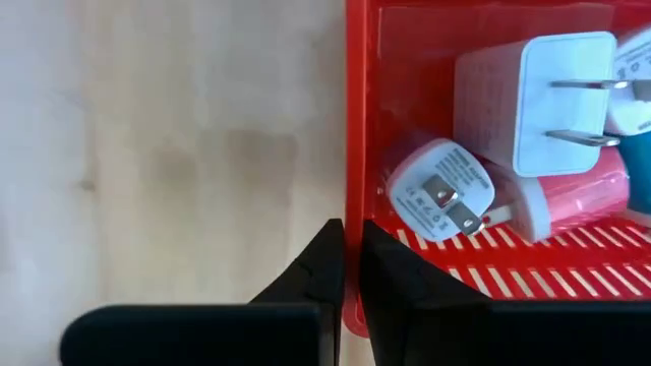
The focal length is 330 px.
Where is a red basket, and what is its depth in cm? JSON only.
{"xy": [588, 264], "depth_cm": 11.7}
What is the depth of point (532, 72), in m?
0.090
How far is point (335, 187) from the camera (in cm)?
15.0
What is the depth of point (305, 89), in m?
0.138
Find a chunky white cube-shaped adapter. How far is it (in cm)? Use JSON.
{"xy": [512, 107], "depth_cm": 9.6}
